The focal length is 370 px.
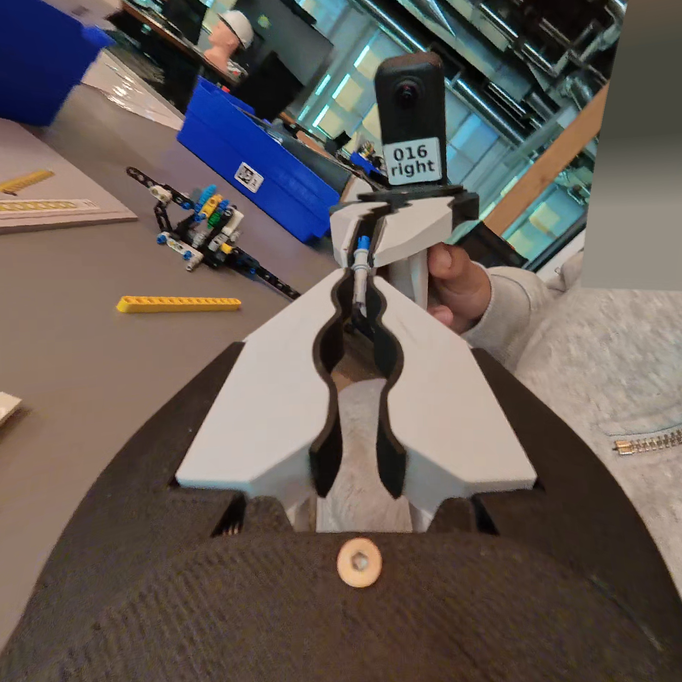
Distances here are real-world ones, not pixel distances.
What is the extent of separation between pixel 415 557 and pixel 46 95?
0.456 m

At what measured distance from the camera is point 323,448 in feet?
0.239

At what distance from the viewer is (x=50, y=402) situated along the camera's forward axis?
0.582 feet

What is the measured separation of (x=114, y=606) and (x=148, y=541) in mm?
10

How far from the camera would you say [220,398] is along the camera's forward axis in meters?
0.083

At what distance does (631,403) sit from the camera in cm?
19.7

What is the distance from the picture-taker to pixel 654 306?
0.675 feet

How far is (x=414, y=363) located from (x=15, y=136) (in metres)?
0.395

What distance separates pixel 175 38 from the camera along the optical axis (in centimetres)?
208.4

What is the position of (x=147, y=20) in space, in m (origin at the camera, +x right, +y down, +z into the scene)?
(-1.005, -1.693, 1.887)

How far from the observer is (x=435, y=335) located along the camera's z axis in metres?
0.097

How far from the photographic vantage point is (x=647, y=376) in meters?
0.193

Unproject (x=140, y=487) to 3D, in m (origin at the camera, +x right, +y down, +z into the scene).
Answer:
(-0.033, 0.024, 0.068)

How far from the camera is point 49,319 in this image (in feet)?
0.683

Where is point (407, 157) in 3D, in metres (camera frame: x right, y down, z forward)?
(0.049, -0.131, 0.250)

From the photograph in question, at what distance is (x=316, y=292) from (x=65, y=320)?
172 mm

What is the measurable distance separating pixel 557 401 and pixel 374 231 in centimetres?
16.6

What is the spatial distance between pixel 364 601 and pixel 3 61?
427 mm
